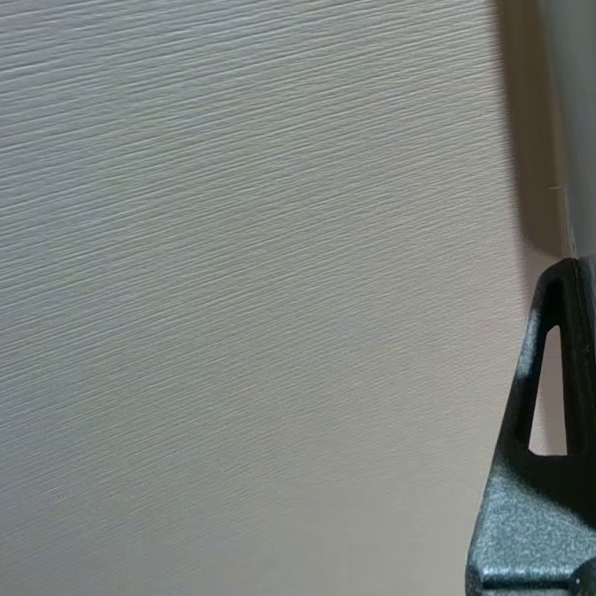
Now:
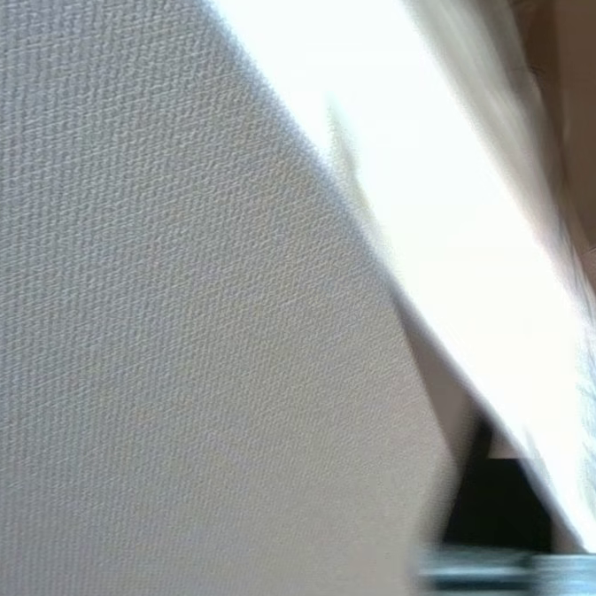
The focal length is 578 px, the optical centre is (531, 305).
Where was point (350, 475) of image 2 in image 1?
[435, 425]
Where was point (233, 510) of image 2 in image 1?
[330, 447]
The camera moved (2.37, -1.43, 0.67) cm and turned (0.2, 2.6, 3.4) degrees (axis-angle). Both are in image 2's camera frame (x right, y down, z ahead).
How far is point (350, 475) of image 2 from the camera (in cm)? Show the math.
Same point in image 1: (435, 425)
Lens distortion: small
With the camera's turn undone = (435, 425) rotated by (-0.2, -2.6, -3.4) degrees = (415, 434)
Shift in x = 415 - 350 = 65 px
Pixels from centre = 415 - 531 = -116 px
Depth = (focal length · move right - pixels from centre · move ahead) / shift = (578 · 2.37 - (-116) · 0.67) / 65 = (1369.86 - (-77.72)) / 65 = 1447.58 / 65 = 22.3 cm
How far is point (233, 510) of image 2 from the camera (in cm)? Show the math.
Same point in image 1: (330, 447)
Lens distortion: small
With the camera's turn undone = (330, 447) rotated by (-0.2, -2.6, -3.4) degrees = (309, 464)
Shift in x = 309 - 233 = 76 px
Pixels from centre = 309 - 531 = -222 px
Depth = (focal length · move right - pixels from centre · move ahead) / shift = (578 · 2.37 - (-222) · 0.67) / 76 = (1369.86 - (-148.74)) / 76 = 1518.6 / 76 = 20.0 cm
